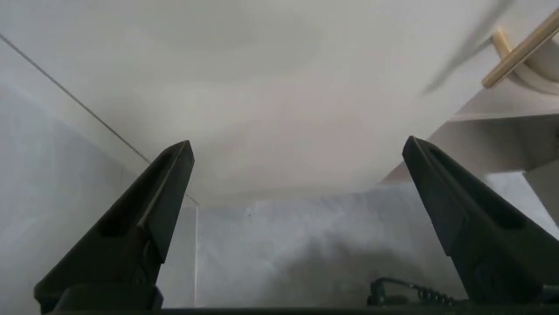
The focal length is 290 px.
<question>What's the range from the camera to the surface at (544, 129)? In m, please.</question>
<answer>0.635 m</answer>
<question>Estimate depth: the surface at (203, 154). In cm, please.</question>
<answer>39.4 cm</answer>
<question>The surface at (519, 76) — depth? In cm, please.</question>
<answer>43.1 cm</answer>
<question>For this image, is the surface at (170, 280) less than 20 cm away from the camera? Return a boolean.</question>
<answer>false</answer>
